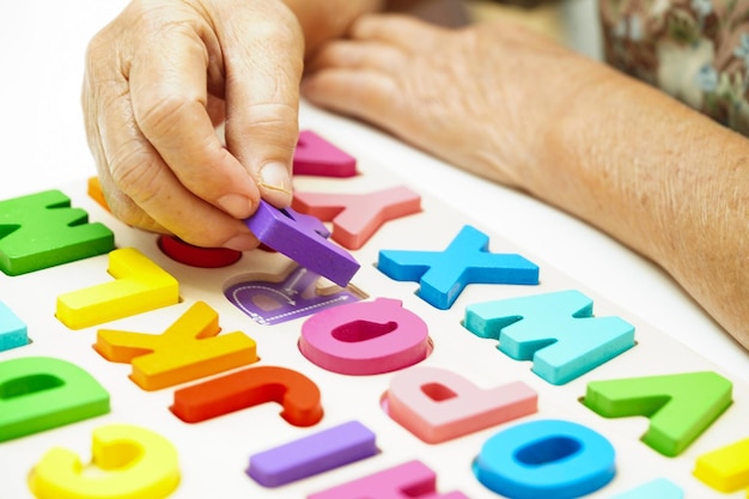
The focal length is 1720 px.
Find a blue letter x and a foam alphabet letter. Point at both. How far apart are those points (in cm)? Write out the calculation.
Blue letter x: at (456, 267), depth: about 52.7 cm
Foam alphabet letter: at (552, 333), depth: about 49.8 cm
Gap across the image: about 3.2 cm
Depth gap = 52.7 - 49.8 = 2.9 cm
Total distance = sqrt(gap across the image^2 + depth gap^2) = sqrt(3.2^2 + 2.9^2) = 4.3 cm
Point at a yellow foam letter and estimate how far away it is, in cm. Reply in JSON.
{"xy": [178, 350], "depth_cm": 47.6}
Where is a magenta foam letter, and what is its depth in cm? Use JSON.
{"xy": [365, 338], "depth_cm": 50.6}
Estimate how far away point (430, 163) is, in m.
0.64
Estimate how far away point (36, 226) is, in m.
0.54
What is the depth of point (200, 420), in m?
0.46
